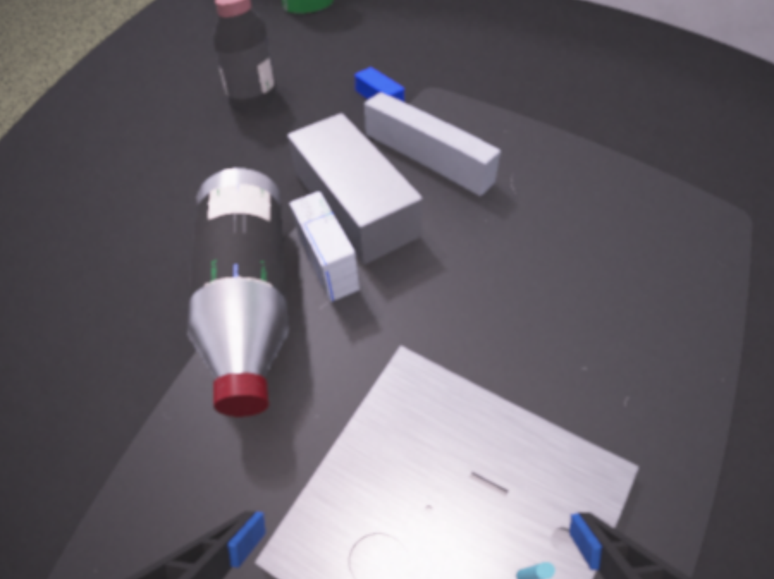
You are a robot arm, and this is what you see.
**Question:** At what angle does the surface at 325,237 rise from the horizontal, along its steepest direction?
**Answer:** 0°.

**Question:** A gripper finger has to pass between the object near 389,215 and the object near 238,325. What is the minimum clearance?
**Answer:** 0.03 metres.

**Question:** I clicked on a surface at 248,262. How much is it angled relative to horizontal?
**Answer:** 28°.

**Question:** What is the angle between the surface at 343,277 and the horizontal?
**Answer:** 90°.

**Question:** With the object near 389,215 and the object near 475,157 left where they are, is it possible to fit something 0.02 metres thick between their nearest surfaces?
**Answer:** Yes.

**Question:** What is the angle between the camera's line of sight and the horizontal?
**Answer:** 55°.

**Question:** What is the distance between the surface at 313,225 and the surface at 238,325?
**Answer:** 0.09 metres.

